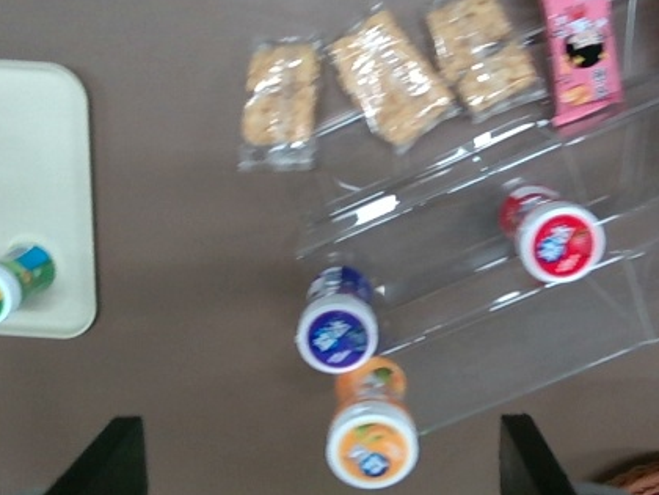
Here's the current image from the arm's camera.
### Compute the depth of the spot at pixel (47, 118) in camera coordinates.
Approx. 56.9 centimetres.

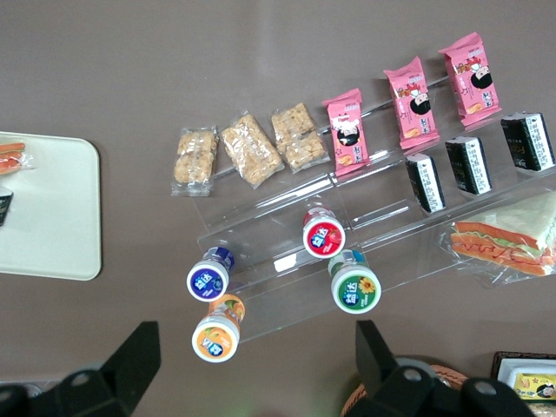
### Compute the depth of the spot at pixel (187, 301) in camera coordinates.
Approx. 64.5 centimetres.

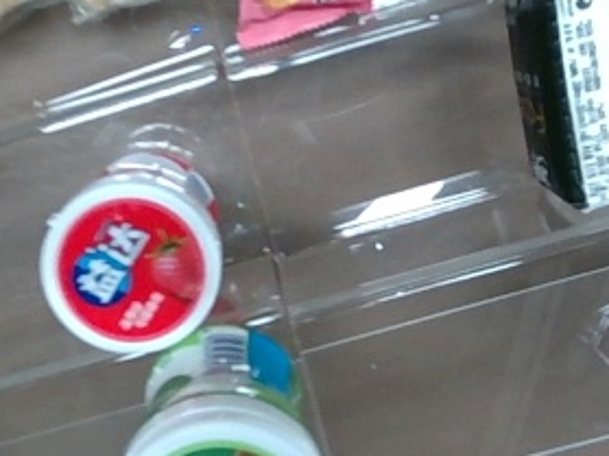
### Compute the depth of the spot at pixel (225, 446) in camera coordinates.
Approx. 20.1 centimetres.

